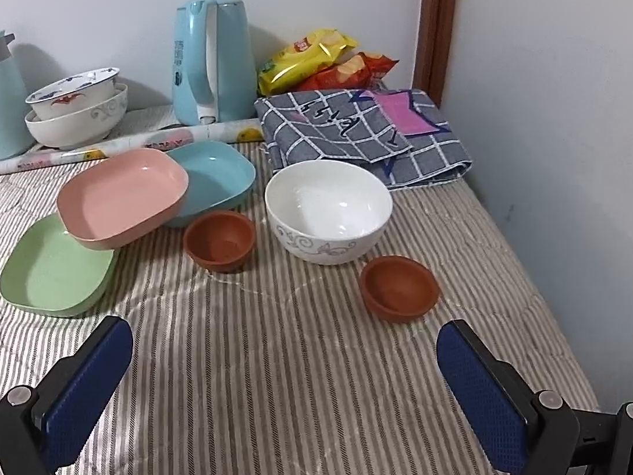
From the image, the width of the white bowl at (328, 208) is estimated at 11.9 cm.
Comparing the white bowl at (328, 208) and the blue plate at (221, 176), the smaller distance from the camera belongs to the white bowl.
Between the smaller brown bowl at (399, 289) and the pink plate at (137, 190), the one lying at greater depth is the pink plate.
